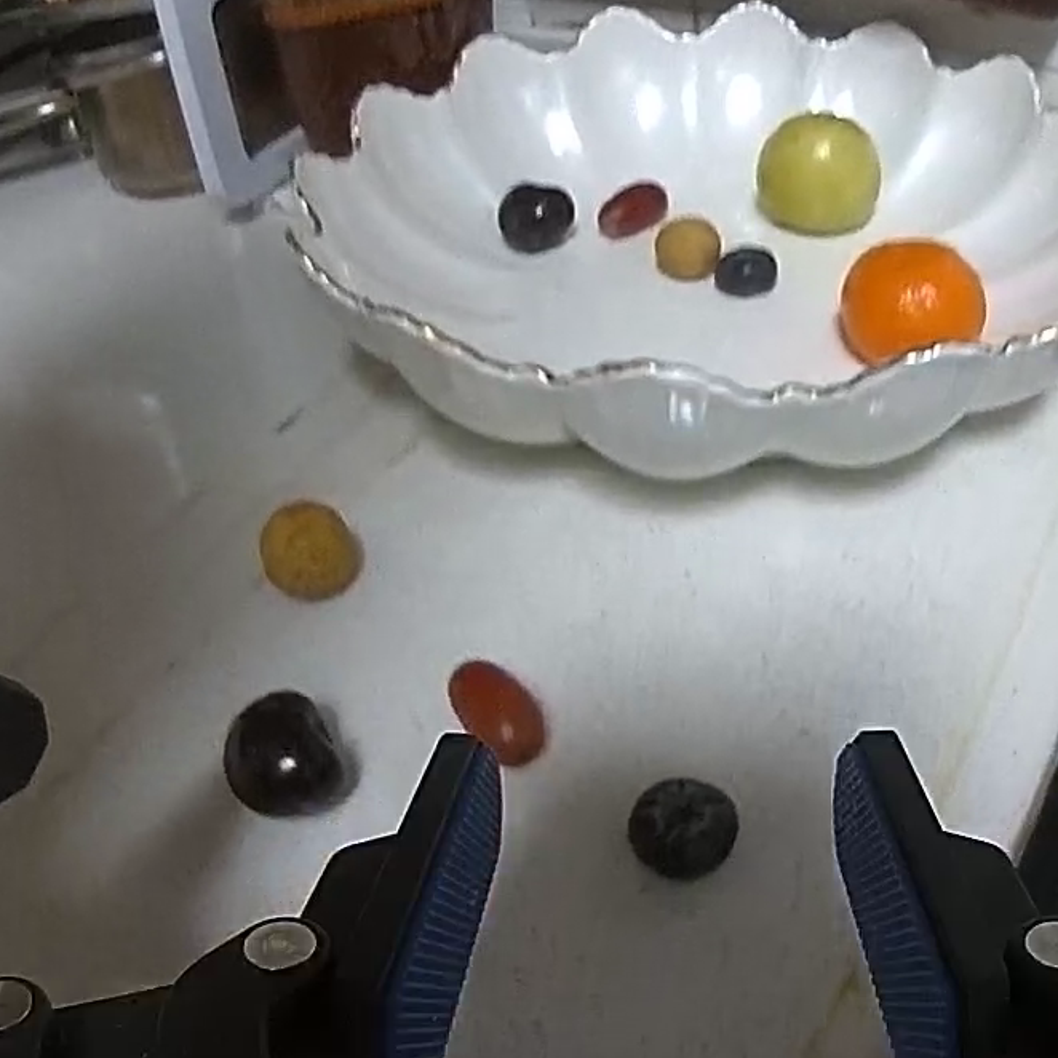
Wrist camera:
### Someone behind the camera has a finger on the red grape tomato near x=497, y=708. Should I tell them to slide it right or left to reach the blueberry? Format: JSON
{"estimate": "right"}

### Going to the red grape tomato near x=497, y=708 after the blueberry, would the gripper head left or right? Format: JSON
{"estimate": "left"}

